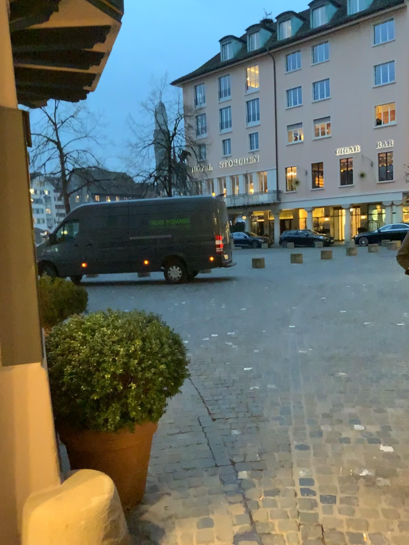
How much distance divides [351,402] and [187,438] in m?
1.39

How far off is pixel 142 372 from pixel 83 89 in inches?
131

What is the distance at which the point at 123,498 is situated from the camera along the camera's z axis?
7.64ft

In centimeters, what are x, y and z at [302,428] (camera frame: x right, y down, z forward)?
(71, 116, 324)

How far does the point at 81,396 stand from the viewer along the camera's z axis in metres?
2.10

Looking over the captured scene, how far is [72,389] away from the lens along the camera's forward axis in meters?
2.11

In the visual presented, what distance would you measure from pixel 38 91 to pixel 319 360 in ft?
13.0

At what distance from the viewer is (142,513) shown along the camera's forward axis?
2279 millimetres

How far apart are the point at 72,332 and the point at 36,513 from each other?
2.71 feet

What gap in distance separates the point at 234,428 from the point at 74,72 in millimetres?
3428

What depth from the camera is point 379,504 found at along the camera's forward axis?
227cm

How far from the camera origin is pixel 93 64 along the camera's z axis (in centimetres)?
399

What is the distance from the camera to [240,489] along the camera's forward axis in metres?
2.48

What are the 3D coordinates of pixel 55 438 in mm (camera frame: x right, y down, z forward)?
(-636, 738, 1942)

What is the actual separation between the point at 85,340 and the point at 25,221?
2.33 ft

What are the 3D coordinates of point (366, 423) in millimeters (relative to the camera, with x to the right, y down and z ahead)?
(1162, 1122, 3230)

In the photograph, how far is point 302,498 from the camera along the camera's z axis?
7.79 ft

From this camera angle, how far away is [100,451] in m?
2.24
